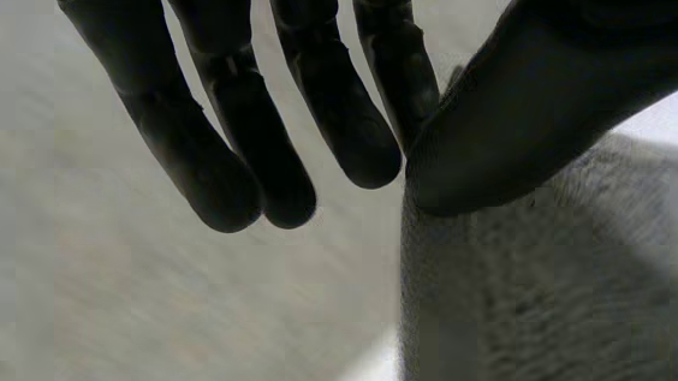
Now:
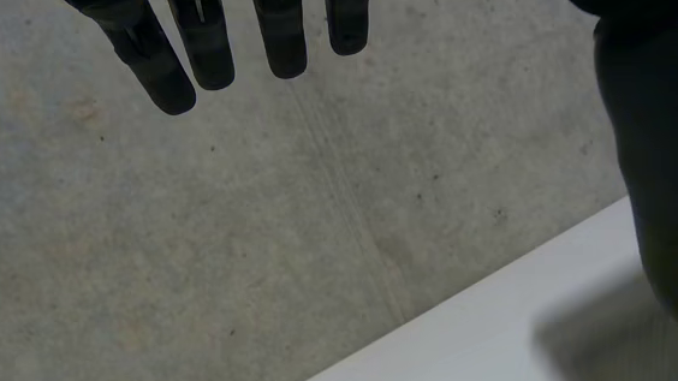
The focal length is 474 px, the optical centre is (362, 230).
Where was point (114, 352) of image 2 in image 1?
[175, 375]
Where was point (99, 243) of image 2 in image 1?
[124, 271]
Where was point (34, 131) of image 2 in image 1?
[18, 174]
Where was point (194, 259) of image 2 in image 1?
[225, 260]
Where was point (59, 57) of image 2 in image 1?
[15, 85]
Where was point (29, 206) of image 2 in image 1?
[41, 253]
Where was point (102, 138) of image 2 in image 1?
[91, 161]
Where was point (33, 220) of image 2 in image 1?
[50, 267]
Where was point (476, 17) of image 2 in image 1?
out of view
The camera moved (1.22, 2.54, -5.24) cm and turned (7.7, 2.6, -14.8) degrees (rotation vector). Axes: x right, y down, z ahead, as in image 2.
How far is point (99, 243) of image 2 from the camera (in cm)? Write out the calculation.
Same point in image 1: (124, 271)
Lens distortion: small
Corrected for the turn = (124, 271) rotated by (-7.7, -2.6, 14.8) degrees = (82, 269)
Shift in y = 269 - 243 = 26 px
Pixels from centre = 269 - 230 = 39 px
Depth = (focal length * move down - pixels from centre * move ahead) / shift = (474 * 2.54 - 39 * (-5.24)) / 26 = (1203.96 - (-204.36)) / 26 = 1408.32 / 26 = 54.2 cm
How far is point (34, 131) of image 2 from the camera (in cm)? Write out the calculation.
Same point in image 1: (18, 174)
Lens distortion: small
Corrected for the turn = (18, 174) rotated by (-7.7, -2.6, 14.8) degrees = (10, 147)
Shift in x = 10 - 34 = -24 px
Pixels from centre = 10 - 362 = -352 px
Depth = (focal length * move right - pixels from centre * move ahead) / shift = (474 * 1.22 - (-352) * (-5.24)) / (-24) = (578.28 - 1844.48) / (-24) = -1266.2 / (-24) = 52.8 cm
